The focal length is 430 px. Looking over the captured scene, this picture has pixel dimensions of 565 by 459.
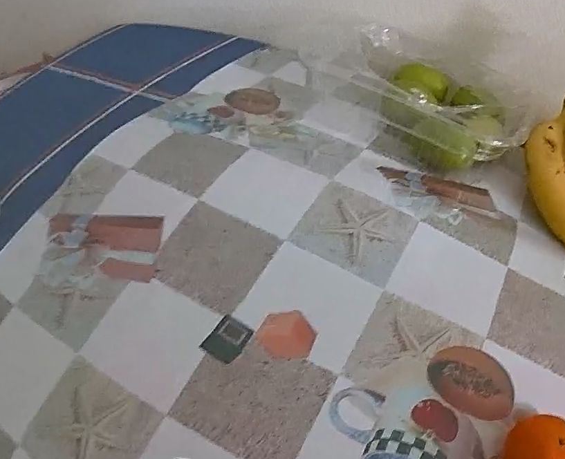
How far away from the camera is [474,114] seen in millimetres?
304

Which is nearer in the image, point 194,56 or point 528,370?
point 528,370

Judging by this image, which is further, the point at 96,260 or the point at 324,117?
the point at 324,117

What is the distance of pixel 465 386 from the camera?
200 millimetres

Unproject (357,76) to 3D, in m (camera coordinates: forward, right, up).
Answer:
(0.312, 0.051, 0.120)

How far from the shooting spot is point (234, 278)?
245 millimetres

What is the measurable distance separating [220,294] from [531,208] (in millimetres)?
251

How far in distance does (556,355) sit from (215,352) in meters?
0.201

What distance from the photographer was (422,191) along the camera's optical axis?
0.983 feet

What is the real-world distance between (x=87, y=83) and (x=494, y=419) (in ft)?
1.606

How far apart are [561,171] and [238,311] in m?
0.251

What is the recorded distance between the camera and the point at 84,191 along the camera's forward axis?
294mm

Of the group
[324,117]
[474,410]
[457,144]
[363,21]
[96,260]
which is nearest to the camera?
[474,410]

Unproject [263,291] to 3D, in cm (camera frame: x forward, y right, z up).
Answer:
(23.9, -1.1, -3.4)

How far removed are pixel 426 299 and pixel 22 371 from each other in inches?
9.55

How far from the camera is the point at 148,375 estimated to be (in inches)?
8.06

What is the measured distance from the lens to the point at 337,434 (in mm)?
185

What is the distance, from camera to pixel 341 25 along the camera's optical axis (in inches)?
16.64

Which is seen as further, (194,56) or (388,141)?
(194,56)

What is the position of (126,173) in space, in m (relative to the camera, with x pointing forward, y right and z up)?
(0.301, -0.116, 0.046)

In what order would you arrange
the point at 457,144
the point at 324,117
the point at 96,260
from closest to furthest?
the point at 96,260 < the point at 457,144 < the point at 324,117

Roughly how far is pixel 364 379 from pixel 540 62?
1.110ft

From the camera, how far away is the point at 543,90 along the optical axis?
34.2 cm
